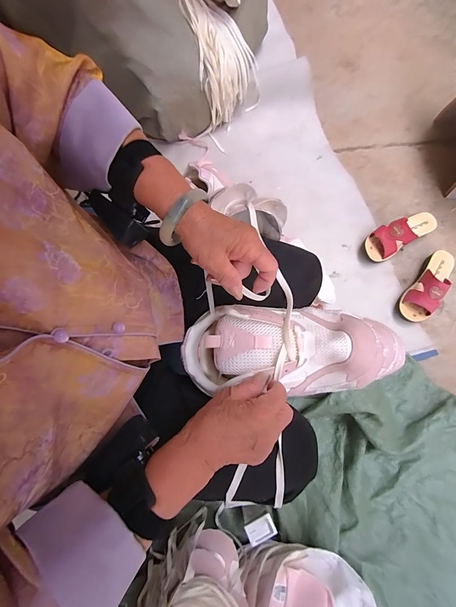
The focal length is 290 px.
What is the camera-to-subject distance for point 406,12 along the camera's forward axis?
102.1 cm

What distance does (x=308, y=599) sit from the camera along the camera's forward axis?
544mm

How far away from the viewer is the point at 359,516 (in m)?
0.651

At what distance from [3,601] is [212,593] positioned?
0.424 m

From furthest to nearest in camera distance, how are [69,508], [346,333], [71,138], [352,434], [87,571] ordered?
[352,434], [346,333], [71,138], [69,508], [87,571]

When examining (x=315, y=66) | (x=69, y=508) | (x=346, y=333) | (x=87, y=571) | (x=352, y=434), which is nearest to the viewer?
(x=87, y=571)

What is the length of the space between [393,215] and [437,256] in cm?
17.7

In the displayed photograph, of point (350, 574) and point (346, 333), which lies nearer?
point (346, 333)

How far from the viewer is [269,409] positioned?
0.274 m

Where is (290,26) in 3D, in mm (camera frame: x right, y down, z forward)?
(233, -1034, 1070)

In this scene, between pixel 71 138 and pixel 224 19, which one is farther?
pixel 224 19

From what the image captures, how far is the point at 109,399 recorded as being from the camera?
26.1cm

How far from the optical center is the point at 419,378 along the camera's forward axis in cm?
70.3

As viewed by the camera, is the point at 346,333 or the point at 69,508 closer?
the point at 69,508

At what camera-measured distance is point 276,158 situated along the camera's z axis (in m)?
0.918

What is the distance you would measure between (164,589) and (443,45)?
168.7 centimetres

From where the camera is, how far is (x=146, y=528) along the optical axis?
236mm

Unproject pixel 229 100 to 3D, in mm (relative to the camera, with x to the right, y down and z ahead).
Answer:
(5, -599, 847)

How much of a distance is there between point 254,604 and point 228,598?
2.68 inches

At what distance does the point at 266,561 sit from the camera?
0.567 metres

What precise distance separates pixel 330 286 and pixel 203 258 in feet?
1.924

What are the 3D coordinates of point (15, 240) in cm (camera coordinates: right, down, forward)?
(-14.0, -4.1, 18.9)

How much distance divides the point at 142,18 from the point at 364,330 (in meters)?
0.905
